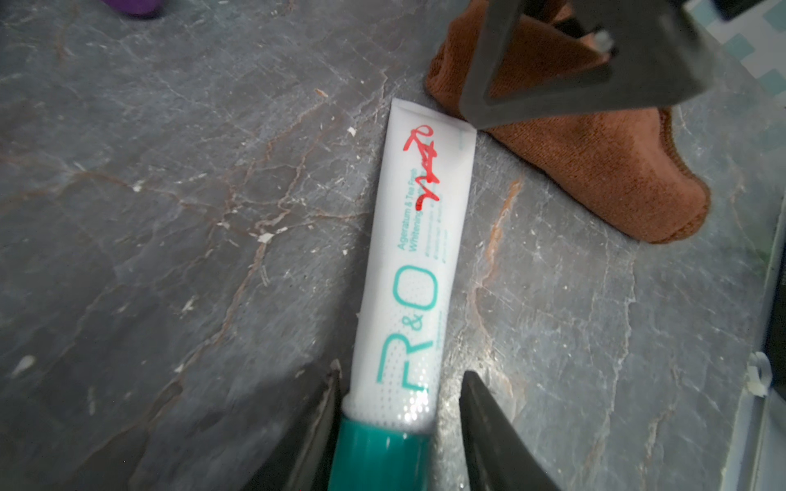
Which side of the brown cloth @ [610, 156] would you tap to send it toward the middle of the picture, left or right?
right
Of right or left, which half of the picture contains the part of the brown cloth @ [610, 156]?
right
